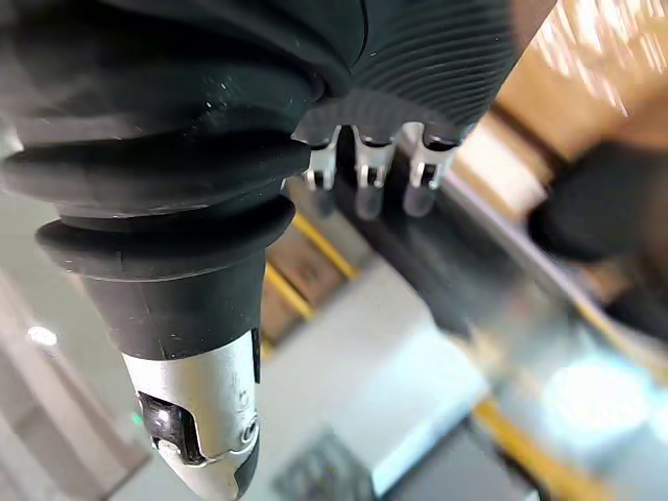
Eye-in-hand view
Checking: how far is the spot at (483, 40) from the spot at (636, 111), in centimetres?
21.6
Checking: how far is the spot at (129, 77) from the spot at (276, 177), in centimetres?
2.8
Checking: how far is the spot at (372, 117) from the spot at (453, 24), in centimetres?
3.5
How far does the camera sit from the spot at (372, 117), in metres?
0.102
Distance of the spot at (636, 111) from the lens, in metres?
0.206
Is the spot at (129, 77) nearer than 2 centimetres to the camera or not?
no
